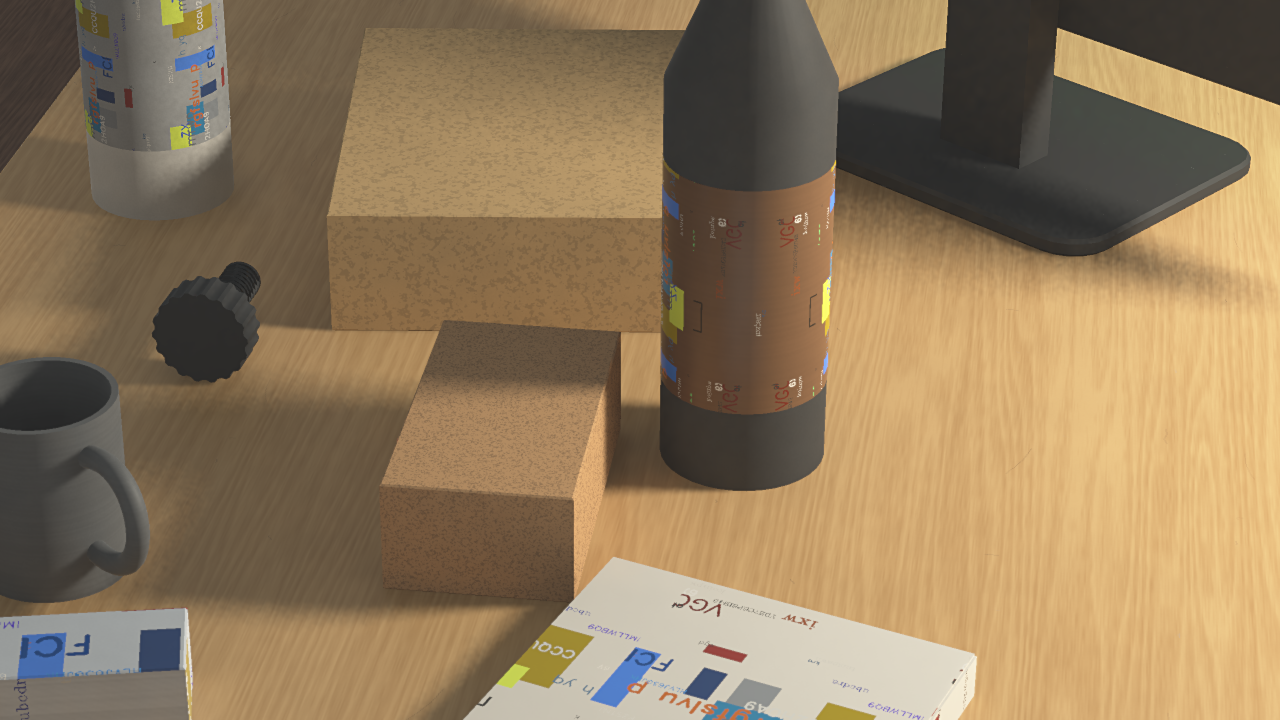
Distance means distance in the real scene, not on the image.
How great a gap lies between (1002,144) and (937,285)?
13.5 cm

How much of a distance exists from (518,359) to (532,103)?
254 mm

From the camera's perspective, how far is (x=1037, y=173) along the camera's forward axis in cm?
168.2

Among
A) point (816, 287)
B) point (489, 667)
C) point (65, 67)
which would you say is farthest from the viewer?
point (65, 67)

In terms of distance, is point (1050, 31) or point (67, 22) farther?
point (67, 22)

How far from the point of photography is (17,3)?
378.2 cm

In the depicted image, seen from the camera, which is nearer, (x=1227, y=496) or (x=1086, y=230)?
(x=1227, y=496)

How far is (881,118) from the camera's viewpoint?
1.743m

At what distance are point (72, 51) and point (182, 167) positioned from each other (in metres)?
2.078

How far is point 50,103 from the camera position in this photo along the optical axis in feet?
11.571

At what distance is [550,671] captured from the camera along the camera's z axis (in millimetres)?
1251

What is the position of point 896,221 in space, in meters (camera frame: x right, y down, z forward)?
(0.135, -0.073, 1.653)

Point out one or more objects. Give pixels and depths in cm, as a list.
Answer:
- bolt [209,324]: 148.0 cm
- box [501,180]: 154.6 cm

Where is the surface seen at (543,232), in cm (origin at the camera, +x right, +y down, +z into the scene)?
(-4.7, -6.2, 151.6)

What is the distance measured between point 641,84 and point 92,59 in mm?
286

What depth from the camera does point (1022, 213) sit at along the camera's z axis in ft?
5.379

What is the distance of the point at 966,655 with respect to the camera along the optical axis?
1.263 m

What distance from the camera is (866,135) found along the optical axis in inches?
67.85
